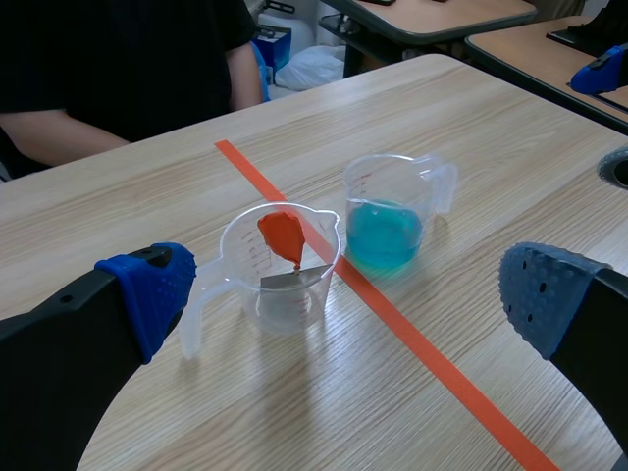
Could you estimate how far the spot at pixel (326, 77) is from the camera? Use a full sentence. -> The z-distance from the camera to the spot at pixel (326, 77) is 214.9 centimeters.
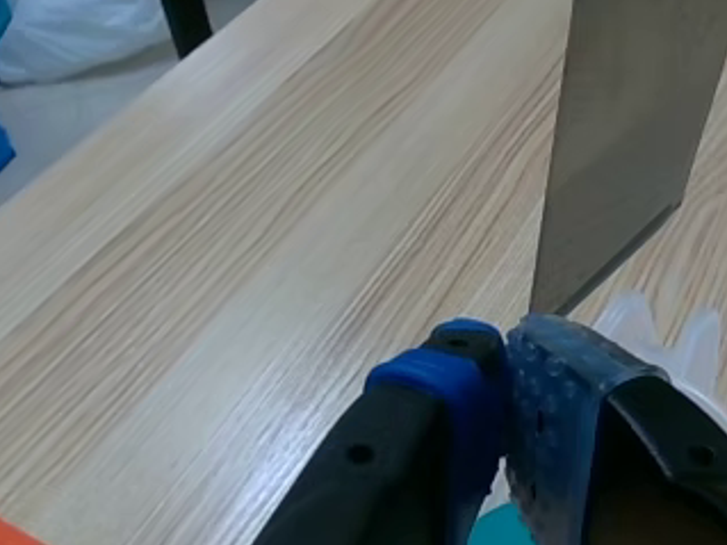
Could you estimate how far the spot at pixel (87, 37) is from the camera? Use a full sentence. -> The z-distance from the camera to the spot at pixel (87, 37) is 202.8 centimeters.
